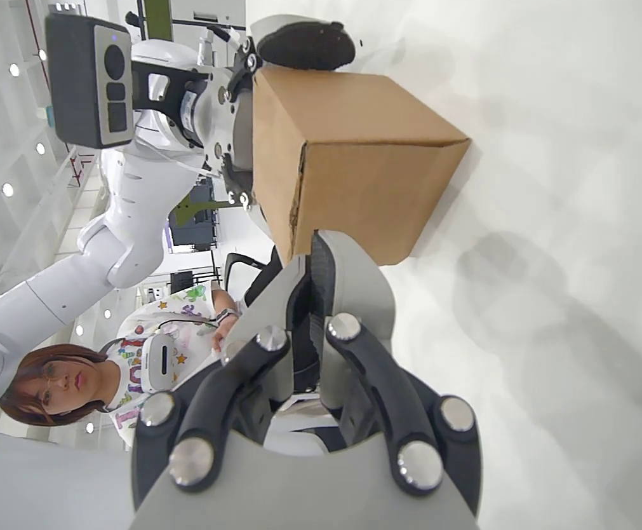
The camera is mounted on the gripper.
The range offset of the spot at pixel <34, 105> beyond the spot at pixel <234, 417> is 4.461 metres.
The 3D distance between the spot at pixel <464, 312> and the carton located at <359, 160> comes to 0.094 metres.
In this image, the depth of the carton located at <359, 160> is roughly 0.119 metres.
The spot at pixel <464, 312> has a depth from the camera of 0.152 metres.
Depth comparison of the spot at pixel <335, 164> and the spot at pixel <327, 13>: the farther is the spot at pixel <327, 13>.
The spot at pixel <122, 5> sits 3.995 metres from the camera.
